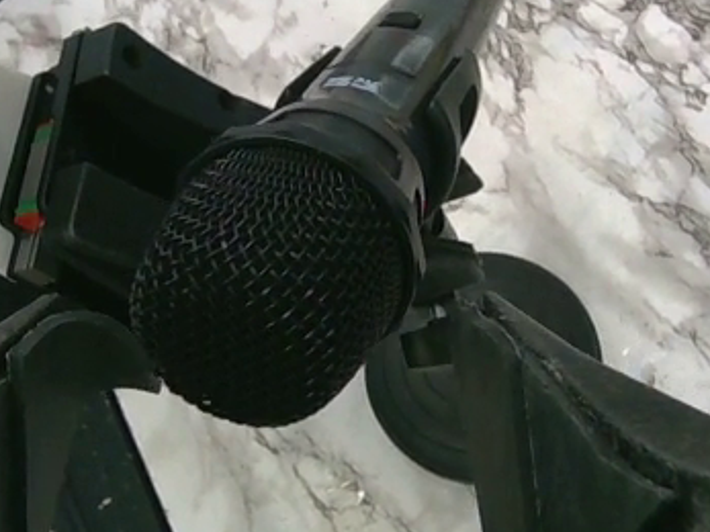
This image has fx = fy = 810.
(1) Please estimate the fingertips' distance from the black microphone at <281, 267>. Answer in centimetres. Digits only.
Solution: 2.1
